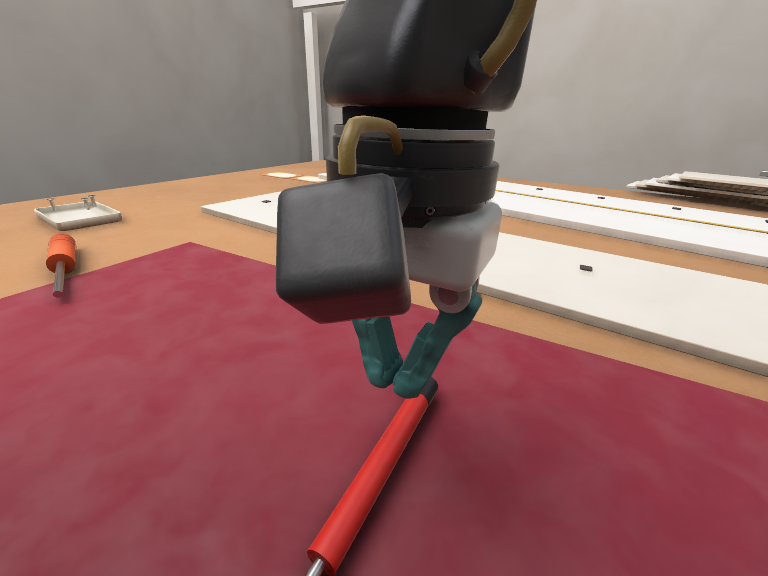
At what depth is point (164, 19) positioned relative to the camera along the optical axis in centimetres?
148.7

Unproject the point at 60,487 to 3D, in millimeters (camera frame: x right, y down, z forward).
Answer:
(-183, 113, 193)

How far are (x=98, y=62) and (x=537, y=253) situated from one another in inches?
69.78

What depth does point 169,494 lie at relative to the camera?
0.627 feet

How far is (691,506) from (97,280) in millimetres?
596

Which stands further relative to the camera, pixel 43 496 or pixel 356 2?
pixel 43 496

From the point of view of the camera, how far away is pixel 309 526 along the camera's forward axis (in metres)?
0.178

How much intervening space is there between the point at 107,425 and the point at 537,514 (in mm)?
278

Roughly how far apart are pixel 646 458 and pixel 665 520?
0.136 feet

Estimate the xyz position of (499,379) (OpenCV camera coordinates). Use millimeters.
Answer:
(97, 76, 284)

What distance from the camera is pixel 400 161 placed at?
0.111 meters

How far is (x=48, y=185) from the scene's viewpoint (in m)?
1.282

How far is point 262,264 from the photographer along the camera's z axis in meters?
0.485

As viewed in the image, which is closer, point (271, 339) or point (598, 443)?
point (598, 443)

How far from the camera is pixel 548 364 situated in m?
0.304

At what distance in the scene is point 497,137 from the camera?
1.895 metres

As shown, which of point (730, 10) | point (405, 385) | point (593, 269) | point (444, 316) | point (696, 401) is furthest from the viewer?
point (730, 10)

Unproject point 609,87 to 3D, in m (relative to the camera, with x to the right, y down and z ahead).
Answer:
(1.058, -0.941, 1.594)

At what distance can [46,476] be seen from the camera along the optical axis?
19.8 cm

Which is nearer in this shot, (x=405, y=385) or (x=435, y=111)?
(x=435, y=111)

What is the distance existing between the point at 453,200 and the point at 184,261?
48.2cm

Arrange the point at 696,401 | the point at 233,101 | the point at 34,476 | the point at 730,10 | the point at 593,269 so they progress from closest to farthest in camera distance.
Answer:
the point at 34,476, the point at 696,401, the point at 593,269, the point at 730,10, the point at 233,101

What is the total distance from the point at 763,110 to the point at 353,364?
2.091m
